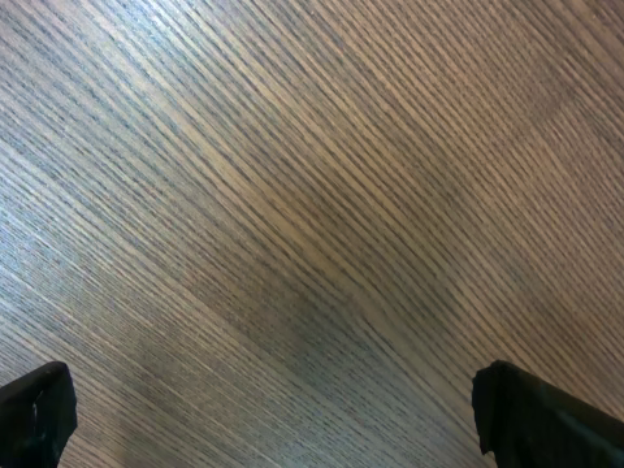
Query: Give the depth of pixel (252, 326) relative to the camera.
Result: Around 139 mm.
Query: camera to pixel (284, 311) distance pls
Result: Around 139 mm.
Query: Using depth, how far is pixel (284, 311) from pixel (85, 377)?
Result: Around 71 mm.
